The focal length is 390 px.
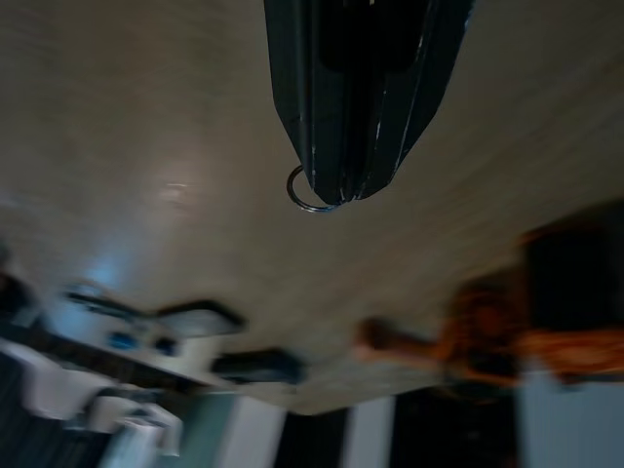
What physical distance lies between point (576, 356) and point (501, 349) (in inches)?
2.83

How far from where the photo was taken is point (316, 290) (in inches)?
16.49

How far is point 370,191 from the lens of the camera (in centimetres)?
9.6

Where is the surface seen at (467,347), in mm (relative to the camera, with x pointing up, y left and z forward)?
(-87, -126, 312)

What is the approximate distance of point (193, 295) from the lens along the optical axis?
19.67 inches

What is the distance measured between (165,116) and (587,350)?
302mm

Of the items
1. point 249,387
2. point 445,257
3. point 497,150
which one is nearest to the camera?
point 497,150

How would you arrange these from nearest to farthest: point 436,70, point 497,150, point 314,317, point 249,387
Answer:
point 436,70 < point 497,150 < point 314,317 < point 249,387

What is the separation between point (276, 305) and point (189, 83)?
305 millimetres

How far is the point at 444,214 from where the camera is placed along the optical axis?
0.892 ft

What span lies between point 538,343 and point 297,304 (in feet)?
0.890

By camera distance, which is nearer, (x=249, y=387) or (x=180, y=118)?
(x=180, y=118)

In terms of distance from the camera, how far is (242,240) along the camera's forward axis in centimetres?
36.5

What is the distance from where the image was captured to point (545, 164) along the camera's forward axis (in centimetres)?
21.6

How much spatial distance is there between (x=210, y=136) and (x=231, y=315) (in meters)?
0.320

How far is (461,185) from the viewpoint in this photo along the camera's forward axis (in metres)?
0.244

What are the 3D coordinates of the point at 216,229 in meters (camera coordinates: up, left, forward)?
(0.010, 0.088, 0.358)

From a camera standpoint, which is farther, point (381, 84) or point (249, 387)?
point (249, 387)

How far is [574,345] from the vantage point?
0.759ft

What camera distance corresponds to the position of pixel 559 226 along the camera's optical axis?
0.844 ft

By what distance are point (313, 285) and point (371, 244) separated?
0.357 feet

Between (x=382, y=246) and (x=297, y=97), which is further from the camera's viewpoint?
(x=382, y=246)

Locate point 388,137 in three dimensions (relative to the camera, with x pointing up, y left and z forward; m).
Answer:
(0.020, -0.015, 0.076)
